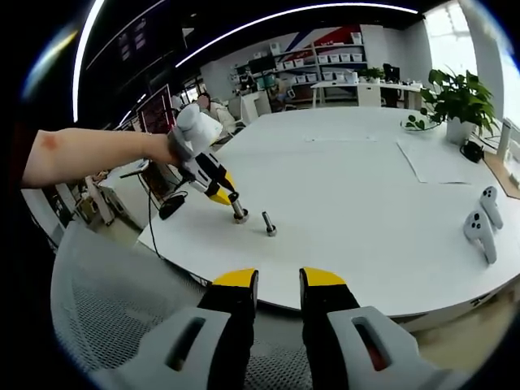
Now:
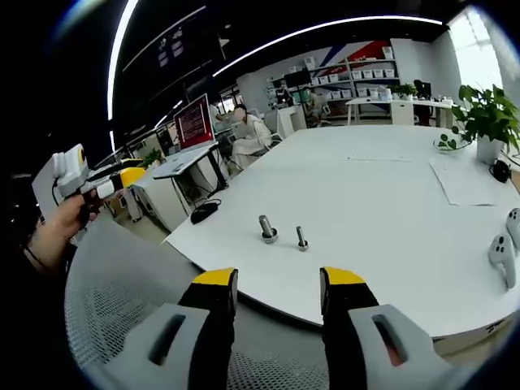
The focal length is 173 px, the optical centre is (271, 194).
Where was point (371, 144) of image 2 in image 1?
[337, 125]
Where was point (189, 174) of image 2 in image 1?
[156, 168]
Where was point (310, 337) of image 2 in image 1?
[293, 323]
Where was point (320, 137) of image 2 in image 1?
[285, 121]
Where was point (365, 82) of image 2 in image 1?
[331, 66]
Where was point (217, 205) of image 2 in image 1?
[183, 197]
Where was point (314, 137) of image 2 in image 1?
[279, 122]
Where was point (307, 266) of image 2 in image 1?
[279, 250]
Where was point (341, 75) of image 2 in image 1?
[307, 59]
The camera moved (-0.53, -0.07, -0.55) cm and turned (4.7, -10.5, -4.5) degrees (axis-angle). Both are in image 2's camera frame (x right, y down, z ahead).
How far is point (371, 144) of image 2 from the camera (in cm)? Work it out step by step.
Same point in image 1: (337, 125)
Lens distortion: too large to triangulate
Depth by eye ≈ 68.6 cm
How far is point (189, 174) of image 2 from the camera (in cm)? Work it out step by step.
Same point in image 1: (156, 168)
Lens distortion: too large to triangulate
Depth by eye ≈ 269.0 cm
